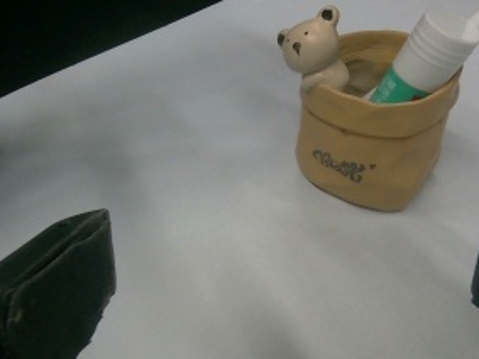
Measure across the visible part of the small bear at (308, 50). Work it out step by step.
True size ~ 2.5 cm
Edge pixels: (283, 54), (337, 47)
Apparent size = sqrt((337 - 283)**2 + (54 - 47)**2) = 54 px
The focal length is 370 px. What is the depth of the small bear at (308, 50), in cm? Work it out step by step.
Distance from the camera = focal length * true size / apparent size = 370 * 2.5 / 54 = 17.1 cm
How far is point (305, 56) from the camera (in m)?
0.172
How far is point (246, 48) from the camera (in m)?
0.389
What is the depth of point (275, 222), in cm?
22.9
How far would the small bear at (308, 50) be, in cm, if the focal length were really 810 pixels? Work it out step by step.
Distance from the camera = focal length * true size / apparent size = 810 * 2.5 / 54 = 37.5 cm
